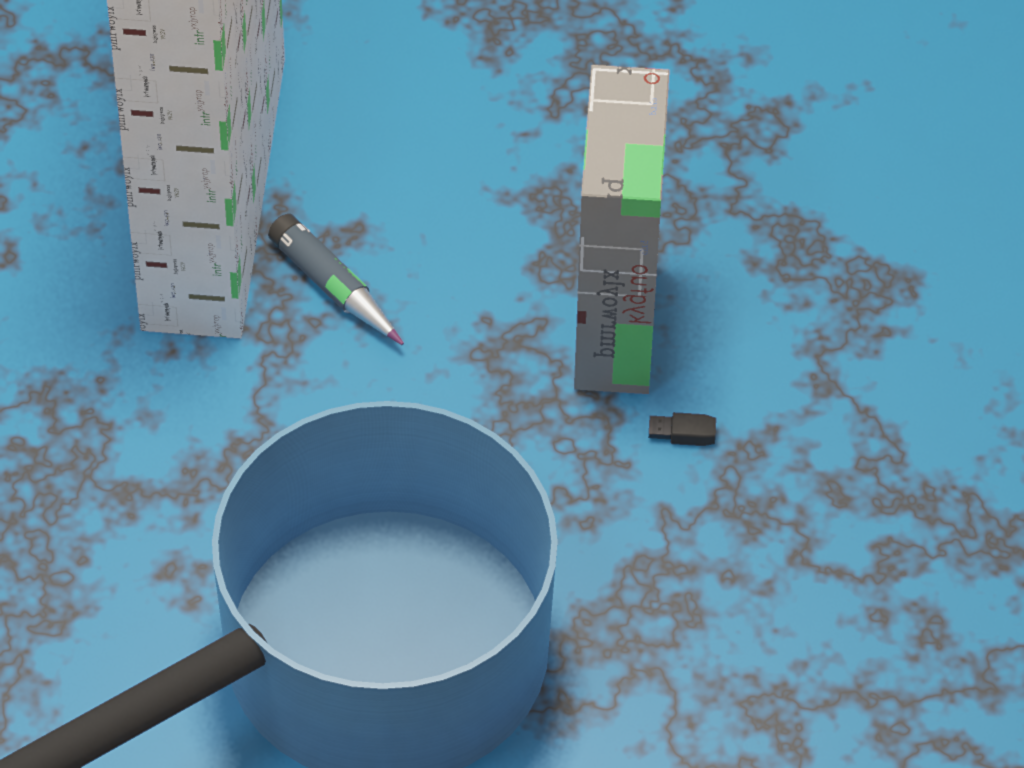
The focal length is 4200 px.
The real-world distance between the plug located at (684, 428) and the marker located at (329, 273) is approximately 21cm.
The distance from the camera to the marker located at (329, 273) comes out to 226cm.
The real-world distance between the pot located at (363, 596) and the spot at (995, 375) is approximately 37cm.
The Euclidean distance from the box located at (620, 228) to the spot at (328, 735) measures 30cm.
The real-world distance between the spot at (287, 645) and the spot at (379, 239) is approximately 27cm.
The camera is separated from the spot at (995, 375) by 225cm.
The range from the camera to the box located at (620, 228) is 212cm.
